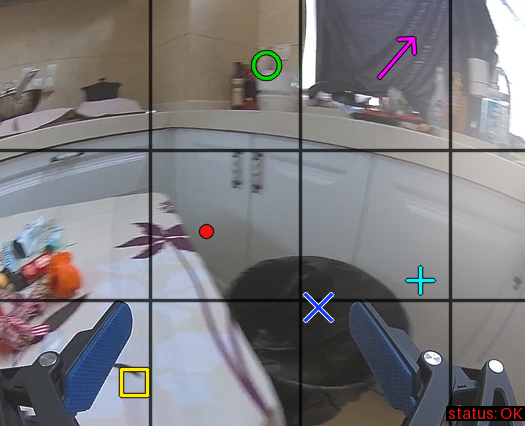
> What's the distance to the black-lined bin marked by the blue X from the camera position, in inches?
approximately 18.2 inches
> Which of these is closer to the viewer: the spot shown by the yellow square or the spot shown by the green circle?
the spot shown by the yellow square
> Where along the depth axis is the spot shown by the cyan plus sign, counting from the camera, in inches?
approximately 19.9 inches
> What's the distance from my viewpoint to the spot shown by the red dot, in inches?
approximately 38.0 inches
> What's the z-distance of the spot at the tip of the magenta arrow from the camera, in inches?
approximately 32.2 inches
